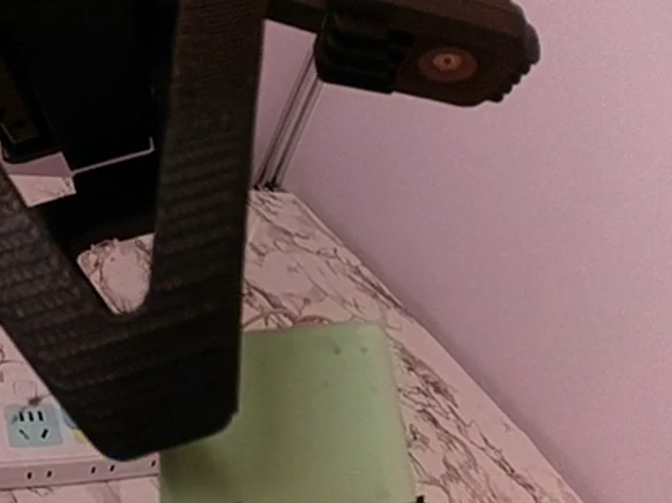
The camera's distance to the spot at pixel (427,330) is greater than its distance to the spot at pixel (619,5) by 0.181 m.
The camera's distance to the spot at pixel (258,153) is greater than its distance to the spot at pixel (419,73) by 0.761 m.
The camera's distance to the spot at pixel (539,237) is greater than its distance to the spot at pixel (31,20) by 0.513 m.
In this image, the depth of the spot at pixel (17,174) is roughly 0.578 m.
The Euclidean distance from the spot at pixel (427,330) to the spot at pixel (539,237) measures 0.190 m.
